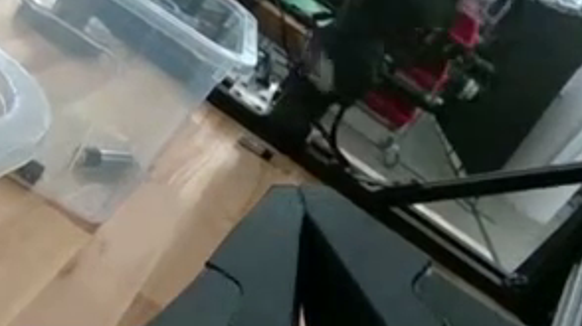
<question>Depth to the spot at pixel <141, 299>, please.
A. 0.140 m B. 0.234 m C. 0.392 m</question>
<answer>C.</answer>
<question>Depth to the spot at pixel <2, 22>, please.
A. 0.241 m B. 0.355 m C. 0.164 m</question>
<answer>B.</answer>
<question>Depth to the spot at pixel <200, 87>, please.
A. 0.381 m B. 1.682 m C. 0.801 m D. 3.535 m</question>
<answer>A.</answer>
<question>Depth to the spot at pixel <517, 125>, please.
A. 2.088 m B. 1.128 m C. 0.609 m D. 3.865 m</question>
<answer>D.</answer>
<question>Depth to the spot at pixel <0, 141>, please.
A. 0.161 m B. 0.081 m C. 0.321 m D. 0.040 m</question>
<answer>A.</answer>
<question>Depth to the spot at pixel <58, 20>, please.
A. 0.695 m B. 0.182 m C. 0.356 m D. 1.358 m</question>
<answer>C.</answer>
